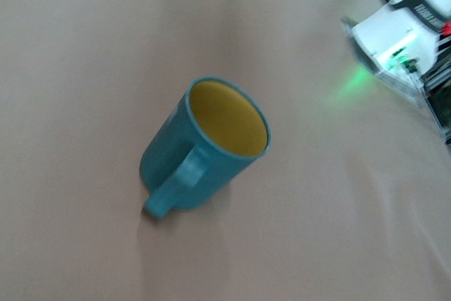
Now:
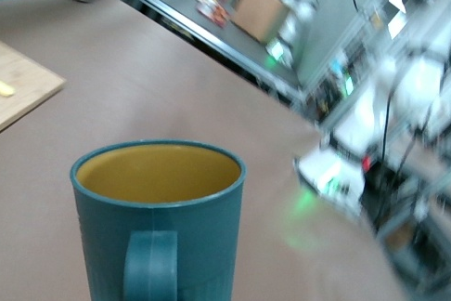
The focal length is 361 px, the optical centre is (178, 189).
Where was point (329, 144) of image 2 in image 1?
[406, 1]
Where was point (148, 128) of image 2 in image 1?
out of view
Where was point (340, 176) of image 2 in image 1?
[412, 47]
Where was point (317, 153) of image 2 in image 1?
[385, 14]
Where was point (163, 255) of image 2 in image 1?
moved
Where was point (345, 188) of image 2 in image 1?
[413, 60]
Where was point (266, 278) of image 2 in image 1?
[348, 216]
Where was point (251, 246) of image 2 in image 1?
[324, 172]
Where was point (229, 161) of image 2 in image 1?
moved
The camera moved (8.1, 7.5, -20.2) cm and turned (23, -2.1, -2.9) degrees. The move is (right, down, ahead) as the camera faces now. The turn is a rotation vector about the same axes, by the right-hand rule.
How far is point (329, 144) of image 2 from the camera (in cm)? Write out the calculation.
Match in image 1: (406, 1)
Lens distortion: small
With the camera's turn undone = (406, 1) rotated by (-23, 2.1, 2.9) degrees = (404, 169)
Disparity in x = 404 - 329 = 75 px
Pixels from centre = 404 - 178 = 226 px
Depth = (focal length * move right - pixels from centre * move ahead) / disparity = (361 * 8.1 - 226 * (-20.2)) / 75 = (2924.1 - (-4565.2)) / 75 = 7489.3 / 75 = 99.9 cm
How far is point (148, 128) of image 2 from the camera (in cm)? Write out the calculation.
Match in image 1: out of view, so can't triangulate
Depth ≈ 79.4 cm
